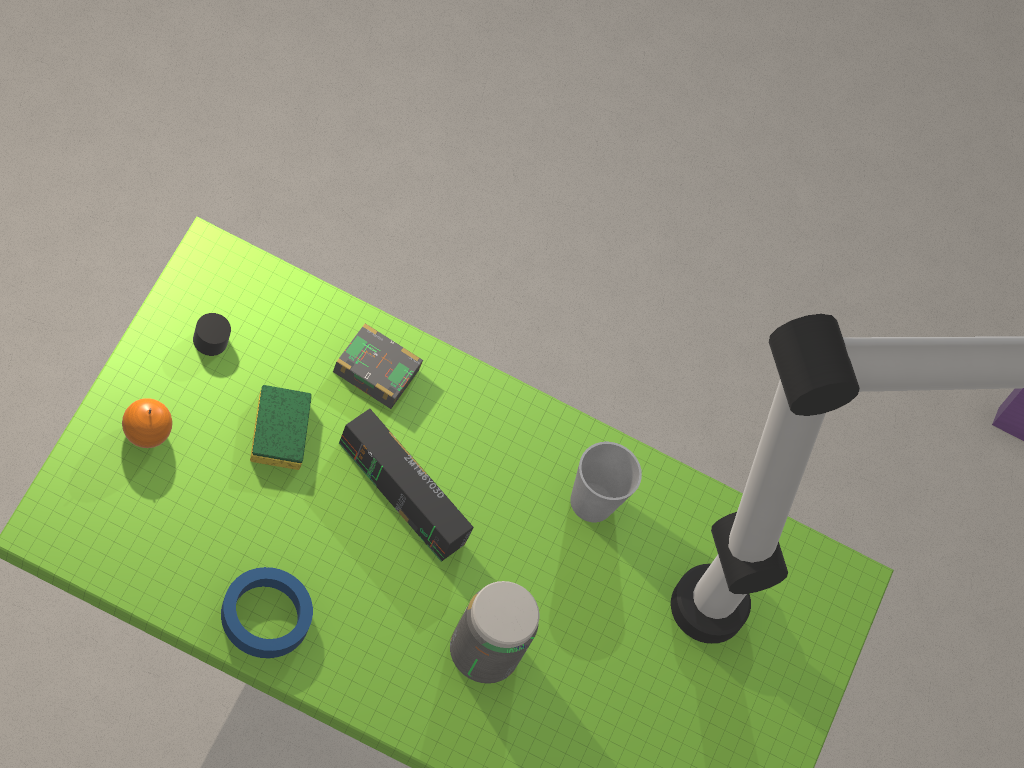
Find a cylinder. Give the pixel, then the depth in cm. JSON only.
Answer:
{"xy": [211, 334], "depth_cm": 328.1}

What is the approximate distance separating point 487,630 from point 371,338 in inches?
17.55

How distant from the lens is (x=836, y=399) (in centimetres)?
268.3

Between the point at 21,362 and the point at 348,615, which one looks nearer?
the point at 348,615

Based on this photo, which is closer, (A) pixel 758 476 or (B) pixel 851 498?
(A) pixel 758 476

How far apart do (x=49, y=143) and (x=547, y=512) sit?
4.389 feet

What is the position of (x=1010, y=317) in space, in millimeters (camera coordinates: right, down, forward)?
(836, -112, 4516)

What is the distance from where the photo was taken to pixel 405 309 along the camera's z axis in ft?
13.98

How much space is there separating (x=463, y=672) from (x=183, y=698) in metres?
0.83

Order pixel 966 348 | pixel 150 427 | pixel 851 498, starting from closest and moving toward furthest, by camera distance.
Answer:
pixel 966 348, pixel 150 427, pixel 851 498

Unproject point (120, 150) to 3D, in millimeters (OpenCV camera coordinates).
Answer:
(-622, -371, 4279)

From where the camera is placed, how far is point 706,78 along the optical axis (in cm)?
460.4

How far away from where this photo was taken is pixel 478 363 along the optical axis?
3.38 metres

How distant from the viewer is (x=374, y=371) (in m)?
3.31

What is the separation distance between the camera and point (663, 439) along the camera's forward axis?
4257 mm

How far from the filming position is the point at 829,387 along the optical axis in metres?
2.65

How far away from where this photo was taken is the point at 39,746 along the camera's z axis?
3.80 m

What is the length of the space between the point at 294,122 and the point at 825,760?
133.0 centimetres
